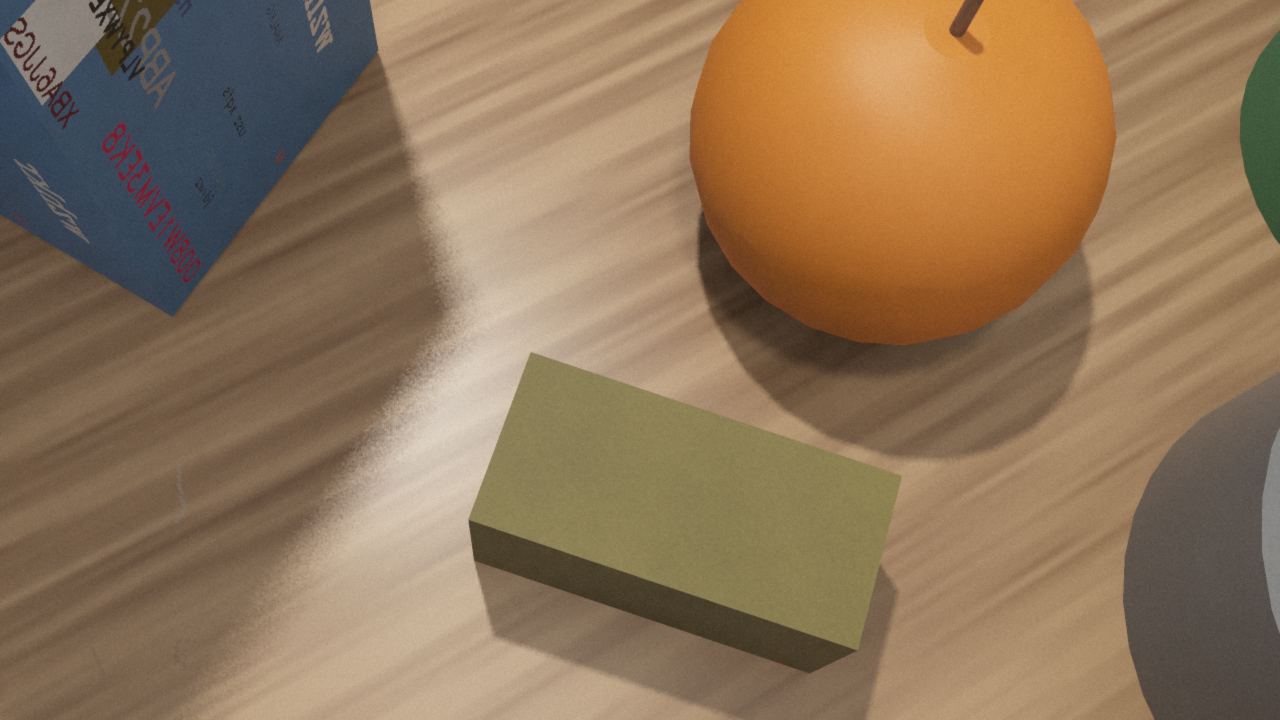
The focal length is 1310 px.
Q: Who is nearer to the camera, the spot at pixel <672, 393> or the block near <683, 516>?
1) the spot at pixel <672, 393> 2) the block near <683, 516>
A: 2
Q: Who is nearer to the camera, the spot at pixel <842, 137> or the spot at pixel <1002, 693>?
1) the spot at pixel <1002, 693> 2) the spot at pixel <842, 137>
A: 2
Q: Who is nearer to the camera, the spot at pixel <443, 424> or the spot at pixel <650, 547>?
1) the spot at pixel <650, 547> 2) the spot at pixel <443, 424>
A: 1
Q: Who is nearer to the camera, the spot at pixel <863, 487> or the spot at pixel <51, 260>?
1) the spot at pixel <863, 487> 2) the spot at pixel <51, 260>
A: 1
